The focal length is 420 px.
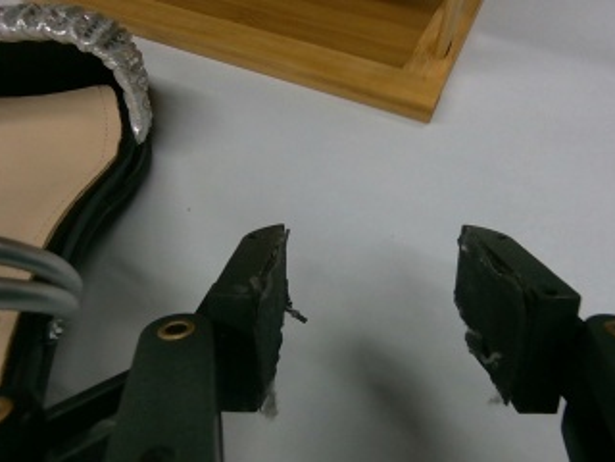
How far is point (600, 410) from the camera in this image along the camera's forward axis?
0.192ft

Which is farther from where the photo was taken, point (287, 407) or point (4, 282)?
point (287, 407)

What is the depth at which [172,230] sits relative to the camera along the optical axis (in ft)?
0.521

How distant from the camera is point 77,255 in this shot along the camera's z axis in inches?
4.85

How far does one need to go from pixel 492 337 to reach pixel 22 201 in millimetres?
141

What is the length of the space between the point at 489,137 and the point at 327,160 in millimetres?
73

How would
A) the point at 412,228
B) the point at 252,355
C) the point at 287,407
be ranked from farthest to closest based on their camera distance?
the point at 412,228 > the point at 287,407 > the point at 252,355

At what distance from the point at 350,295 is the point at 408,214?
0.134ft

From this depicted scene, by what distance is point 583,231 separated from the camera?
15.3cm

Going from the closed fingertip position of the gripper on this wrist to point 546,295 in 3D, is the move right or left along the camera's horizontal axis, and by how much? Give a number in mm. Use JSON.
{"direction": "right", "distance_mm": 24}

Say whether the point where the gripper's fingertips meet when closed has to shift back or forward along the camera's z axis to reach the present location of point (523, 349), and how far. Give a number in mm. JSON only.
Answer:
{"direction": "back", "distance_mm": 42}

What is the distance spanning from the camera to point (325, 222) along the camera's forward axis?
158 millimetres

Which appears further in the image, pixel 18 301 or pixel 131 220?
pixel 131 220

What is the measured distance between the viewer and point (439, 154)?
0.175 m

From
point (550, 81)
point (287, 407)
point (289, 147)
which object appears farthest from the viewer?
point (550, 81)

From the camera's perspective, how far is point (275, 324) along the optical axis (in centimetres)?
8.4

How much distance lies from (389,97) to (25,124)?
14.8 cm

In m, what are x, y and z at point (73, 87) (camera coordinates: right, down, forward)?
(-0.097, -0.060, 0.180)

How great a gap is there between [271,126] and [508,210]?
0.348 feet

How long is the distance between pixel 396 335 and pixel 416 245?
0.035m

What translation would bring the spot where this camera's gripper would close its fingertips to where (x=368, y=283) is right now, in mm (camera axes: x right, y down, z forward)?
(5, 10, 33)

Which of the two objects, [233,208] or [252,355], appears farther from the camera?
[233,208]

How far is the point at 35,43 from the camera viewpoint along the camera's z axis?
0.172 m

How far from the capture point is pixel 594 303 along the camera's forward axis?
0.450ft

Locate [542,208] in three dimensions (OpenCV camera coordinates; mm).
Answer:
(93, -9, 159)

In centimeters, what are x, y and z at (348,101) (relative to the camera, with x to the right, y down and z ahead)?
(2.0, -6.1, 19.5)

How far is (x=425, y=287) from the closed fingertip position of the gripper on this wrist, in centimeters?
4.1
